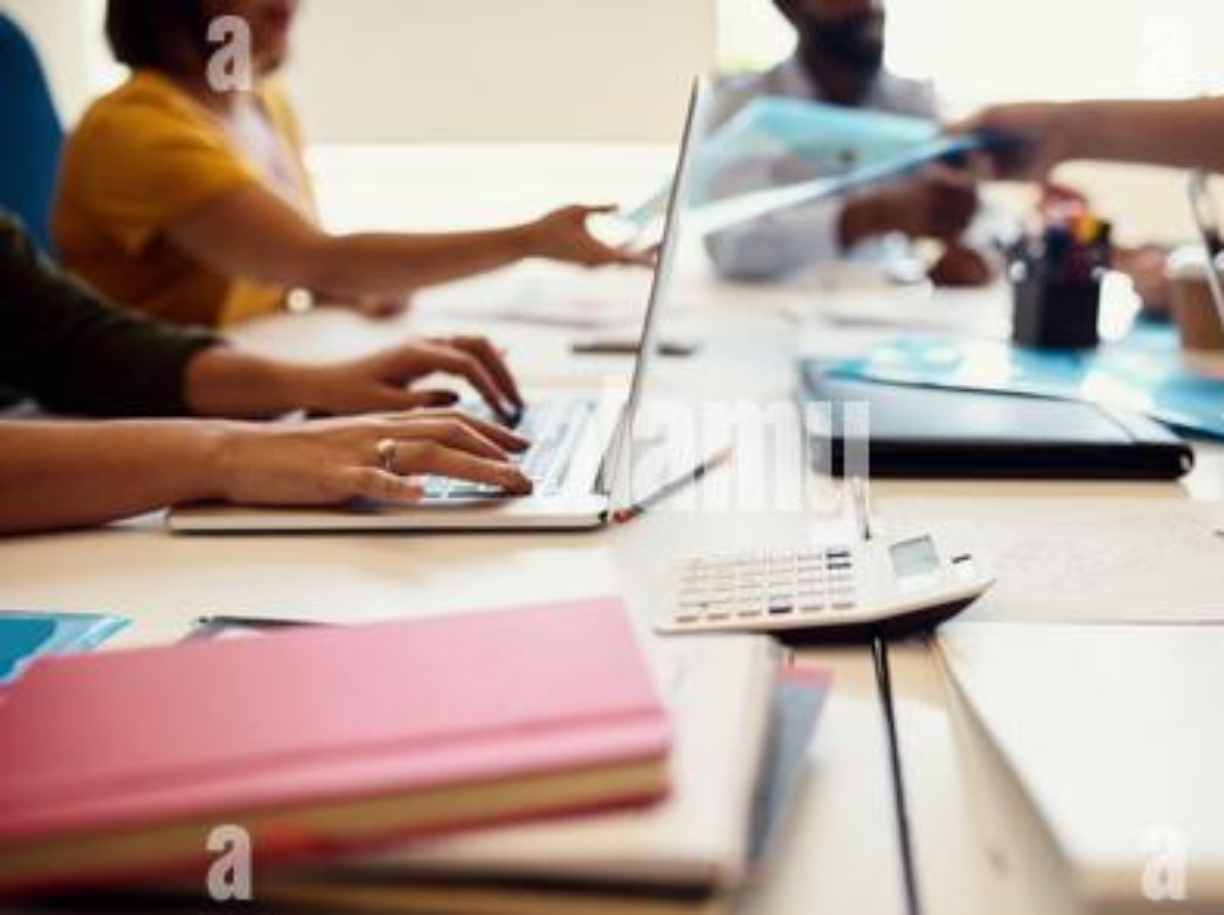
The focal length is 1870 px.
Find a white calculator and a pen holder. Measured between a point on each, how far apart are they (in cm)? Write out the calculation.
White calculator: at (823, 589), depth ≈ 96.0 cm
Pen holder: at (1054, 309), depth ≈ 153.1 cm
Gap in the image plane ≈ 30.2 cm
Depth gap = 153.1 - 96.0 = 57.1 cm
Straight-line distance = sqrt(gap in the image plane^2 + depth gap^2) = sqrt(30.2^2 + 57.1^2) = 64.6 cm
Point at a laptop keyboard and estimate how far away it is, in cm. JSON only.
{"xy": [537, 459], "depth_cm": 118.0}
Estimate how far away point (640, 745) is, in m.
0.775
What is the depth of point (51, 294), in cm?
133.7
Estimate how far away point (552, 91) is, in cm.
199.4
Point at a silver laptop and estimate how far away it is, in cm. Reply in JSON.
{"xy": [549, 462], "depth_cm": 117.5}
